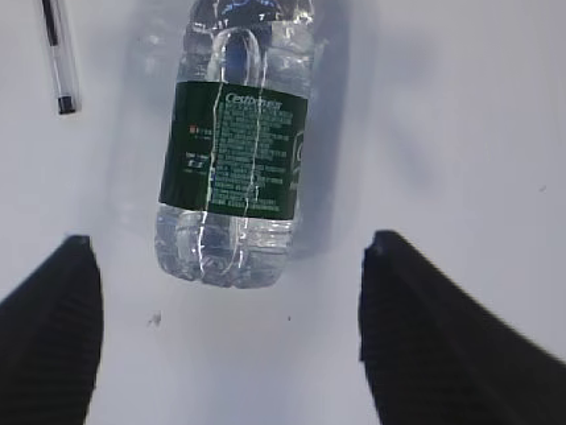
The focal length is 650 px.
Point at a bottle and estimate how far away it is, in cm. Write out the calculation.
Location: (231, 177)
Opposite edges: (178, 73), (309, 92)
Apparent size = √((309 - 178)² + (92 - 73)²) = 132 px
True size ≈ 5.7 cm
Distance = focal length × true size / apparent size = 650 × 5.7 / 132 = 28.1 cm
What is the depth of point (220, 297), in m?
0.32
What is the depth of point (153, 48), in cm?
33.4
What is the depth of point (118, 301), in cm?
32.9
